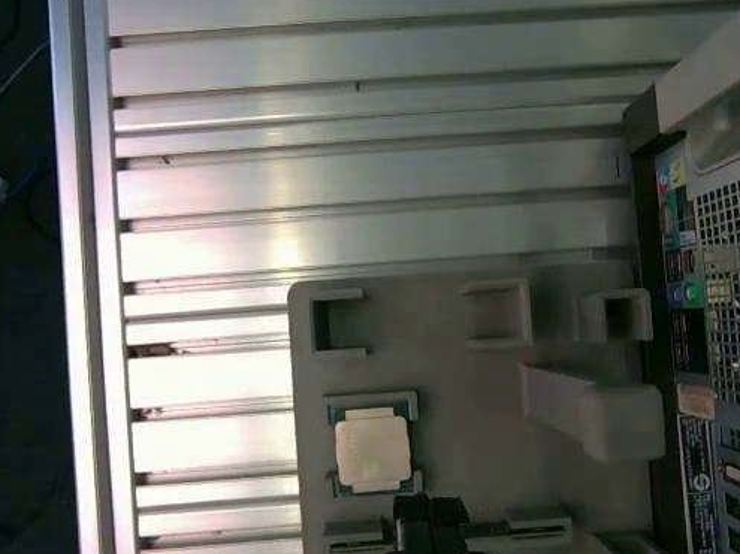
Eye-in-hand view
Which would the camera see as farther away: the spot at (x=713, y=260) or the spot at (x=254, y=427)?
spot at (x=254, y=427)
Which one's nearer, the cpu at (x=371, y=453) or the spot at (x=29, y=336)?
cpu at (x=371, y=453)
How far from the camera would you say the spot at (x=686, y=311) is? In centimeters, please.
33.1
Depth reading at the spot at (x=9, y=332)? In centimeters, please.
119.8
What depth does the camera see the spot at (x=90, y=300) at? In centimeters, please.
37.7
From the camera, how far is the spot at (x=489, y=193)? In centimeters, please.
37.8
What distance separates the cpu at (x=371, y=453) from the spot at (x=686, y=311)? In centimeters, please.
20.1
